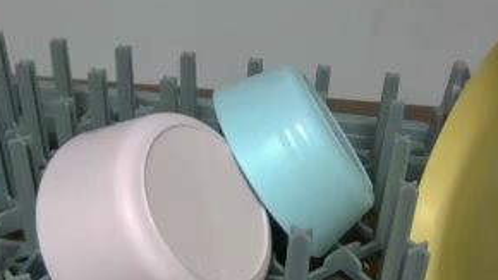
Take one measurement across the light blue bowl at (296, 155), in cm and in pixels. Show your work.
Actual size ≈ 10.0 cm
Edge pixels: (247, 78), (342, 233)
Apparent size = √((342 - 247)² + (233 - 78)²) = 182 px
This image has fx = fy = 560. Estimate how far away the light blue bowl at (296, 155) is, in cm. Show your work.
Depth = focal length · actual size / apparent size = 560 · 10.0 / 182 = 30.8 cm
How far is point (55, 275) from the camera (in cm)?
22.9
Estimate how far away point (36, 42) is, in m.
0.594
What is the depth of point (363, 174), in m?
0.312
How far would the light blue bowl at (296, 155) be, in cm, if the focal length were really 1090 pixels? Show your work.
Depth = focal length · actual size / apparent size = 1090 · 10.0 / 182 = 59.9 cm
